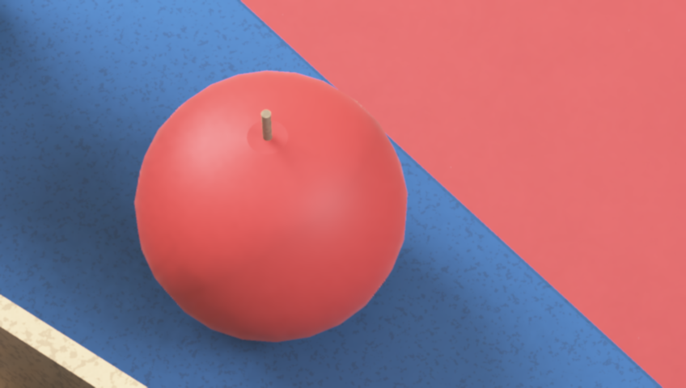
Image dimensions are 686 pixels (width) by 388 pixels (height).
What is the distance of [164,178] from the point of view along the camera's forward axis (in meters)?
0.467

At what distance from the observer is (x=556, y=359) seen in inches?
19.79

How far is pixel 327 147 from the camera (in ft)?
1.517

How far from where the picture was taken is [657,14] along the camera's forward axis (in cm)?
167.6

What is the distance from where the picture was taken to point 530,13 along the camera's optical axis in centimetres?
167.7

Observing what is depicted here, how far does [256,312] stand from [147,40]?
12.7 cm

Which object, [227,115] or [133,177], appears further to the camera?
[133,177]

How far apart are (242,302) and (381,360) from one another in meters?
0.055

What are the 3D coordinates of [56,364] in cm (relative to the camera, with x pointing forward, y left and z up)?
(41.9, 6.5, -3.9)

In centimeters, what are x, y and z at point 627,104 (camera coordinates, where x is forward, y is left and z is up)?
(162.3, -24.9, 7.8)

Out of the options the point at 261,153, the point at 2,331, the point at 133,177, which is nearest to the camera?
the point at 2,331

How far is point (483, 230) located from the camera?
524 mm

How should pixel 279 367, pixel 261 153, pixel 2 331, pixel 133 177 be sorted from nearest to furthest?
pixel 2 331 < pixel 261 153 < pixel 279 367 < pixel 133 177

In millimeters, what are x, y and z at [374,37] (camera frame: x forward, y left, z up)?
(1662, -29, 140)

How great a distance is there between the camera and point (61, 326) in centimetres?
50.8

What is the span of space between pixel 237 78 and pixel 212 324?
6.4 centimetres

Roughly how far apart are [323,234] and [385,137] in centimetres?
3.9

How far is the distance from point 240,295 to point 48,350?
6.0cm

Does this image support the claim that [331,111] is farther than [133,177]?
No

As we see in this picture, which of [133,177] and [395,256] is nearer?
[395,256]

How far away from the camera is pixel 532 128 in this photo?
1610 mm

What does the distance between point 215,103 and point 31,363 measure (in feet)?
0.280

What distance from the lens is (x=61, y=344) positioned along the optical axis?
421 millimetres
